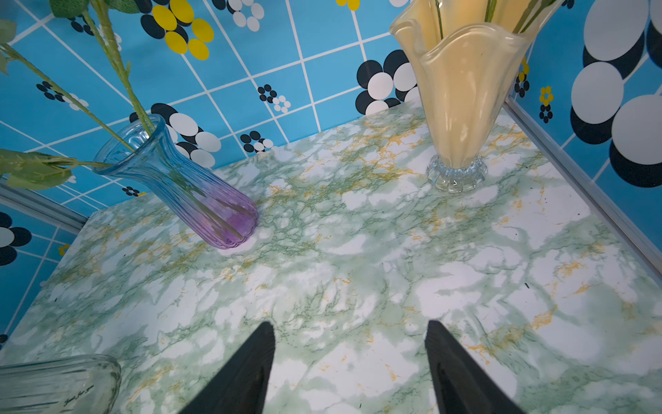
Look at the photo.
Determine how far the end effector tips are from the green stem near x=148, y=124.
34.7 centimetres.
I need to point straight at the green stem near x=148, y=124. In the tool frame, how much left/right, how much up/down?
Left by 25.0 centimetres / up by 4.0 centimetres.
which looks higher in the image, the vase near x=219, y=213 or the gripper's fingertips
The vase near x=219, y=213.
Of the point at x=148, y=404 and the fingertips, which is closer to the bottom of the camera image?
The point at x=148, y=404.
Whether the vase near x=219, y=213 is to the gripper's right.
No.
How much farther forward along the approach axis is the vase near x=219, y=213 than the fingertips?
27.2 centimetres.
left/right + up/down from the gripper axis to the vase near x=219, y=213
Left by 21.0 centimetres / down by 9.8 centimetres.
